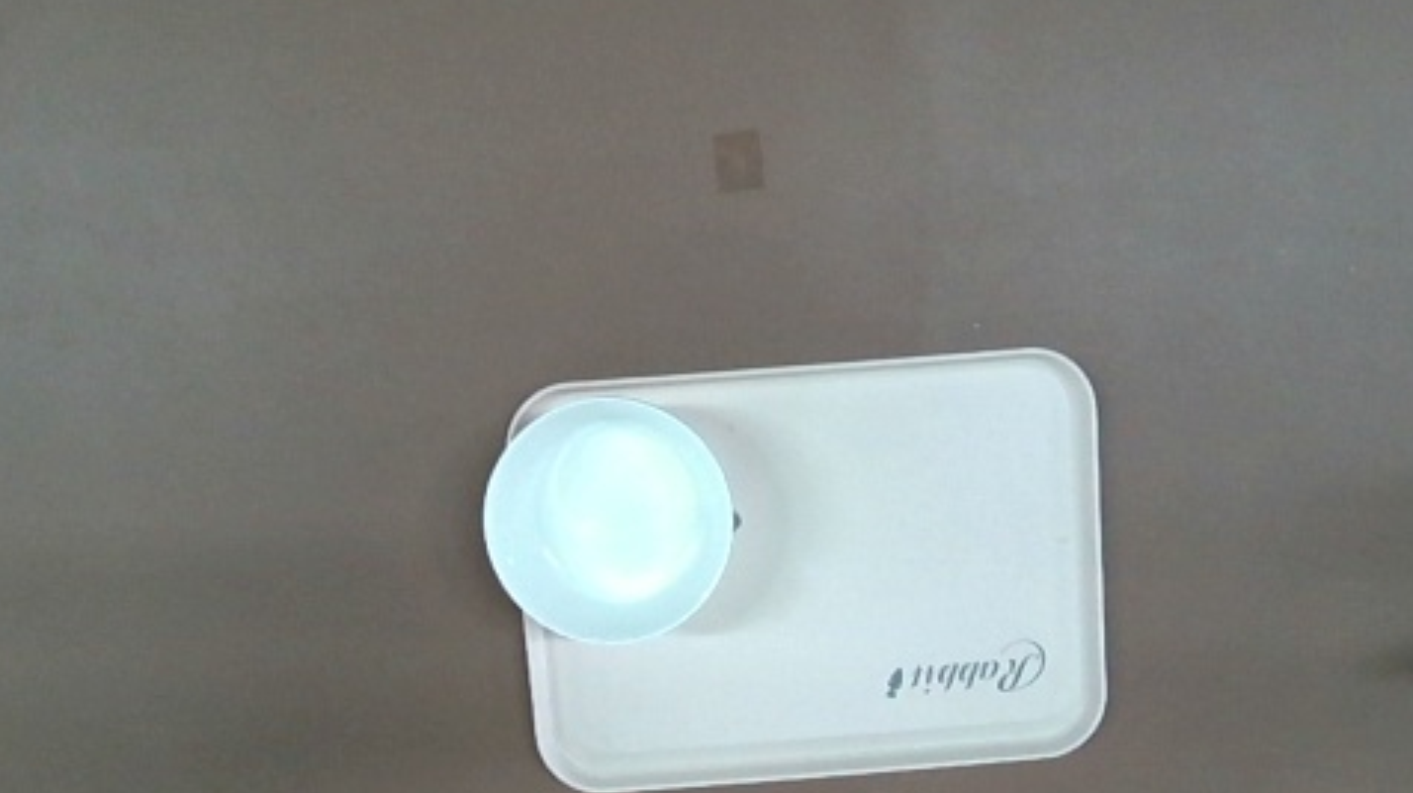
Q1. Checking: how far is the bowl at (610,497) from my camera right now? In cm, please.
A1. 58.8

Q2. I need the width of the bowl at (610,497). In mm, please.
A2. 119

